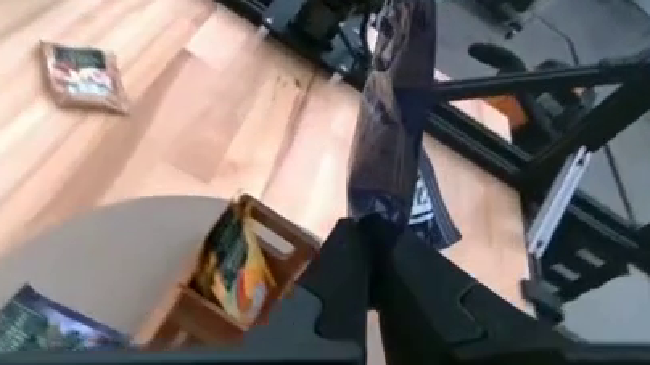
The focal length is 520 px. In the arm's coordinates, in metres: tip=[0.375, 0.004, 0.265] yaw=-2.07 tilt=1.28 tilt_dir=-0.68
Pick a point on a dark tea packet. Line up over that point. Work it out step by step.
Dark tea packet: pixel (393, 103)
Spot straight below the gripper: (372, 246)
Offset right in the picture: about -0.012 m (as if seen from straight overhead; perspective puts the point's pixel right of the landing spot)
Offset up in the picture: about 0.013 m
Picture right, in the arm's axes = (cos(yaw), sin(yaw)) = (cos(-2.07), sin(-2.07)) = (-0.479, -0.878)
Picture up, in the arm's axes = (-sin(yaw), cos(yaw)) = (0.878, -0.479)
Move = offset right * picture right + offset up * picture up = -0.012 * (-0.479, -0.878) + 0.013 * (0.878, -0.479) = (0.017, 0.004) m
New position = tip + move = (0.375, 0.004) + (0.017, 0.004) = (0.392, 0.008) m
Distance to move = sqrt(0.017^2 + 0.004^2) = 0.017 m
Lined up to begin with (within 0.02 m)? 0.017 < 0.02, so yes
